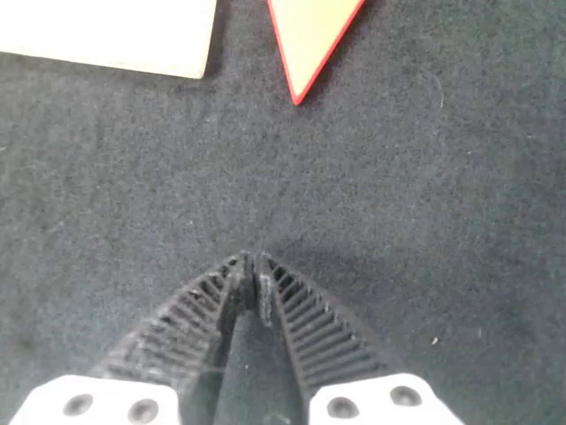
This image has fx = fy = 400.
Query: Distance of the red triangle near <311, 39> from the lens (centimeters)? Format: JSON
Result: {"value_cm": 13.5}
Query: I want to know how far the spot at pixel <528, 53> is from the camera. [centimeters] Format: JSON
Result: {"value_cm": 14.3}
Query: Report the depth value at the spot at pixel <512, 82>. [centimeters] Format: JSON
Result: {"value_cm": 14.2}
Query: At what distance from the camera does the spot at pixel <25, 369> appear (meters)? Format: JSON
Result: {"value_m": 0.131}
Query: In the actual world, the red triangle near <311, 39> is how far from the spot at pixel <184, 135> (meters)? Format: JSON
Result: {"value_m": 0.054}
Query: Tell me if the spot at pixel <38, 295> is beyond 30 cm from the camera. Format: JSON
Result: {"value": false}
